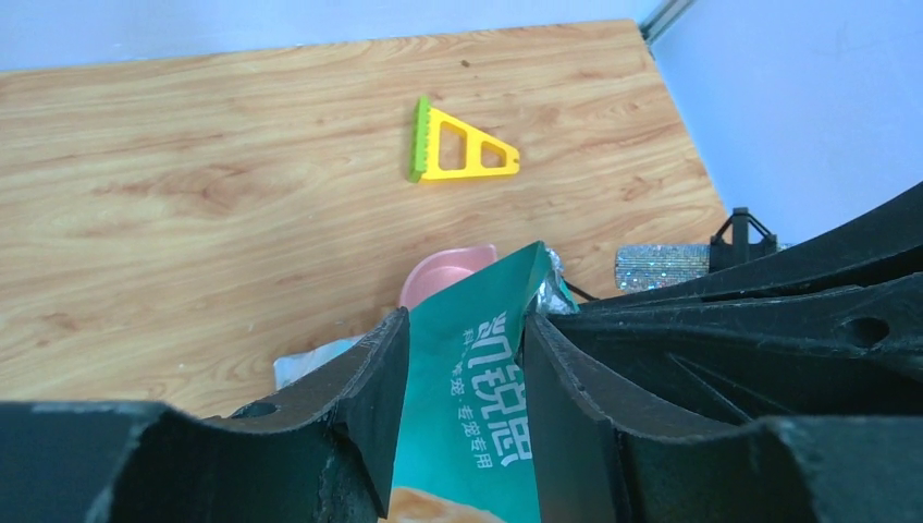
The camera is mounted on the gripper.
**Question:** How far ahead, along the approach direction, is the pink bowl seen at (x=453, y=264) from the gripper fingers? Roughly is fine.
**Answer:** roughly 235 mm

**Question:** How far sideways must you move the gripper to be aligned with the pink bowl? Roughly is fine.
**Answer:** left 17 mm

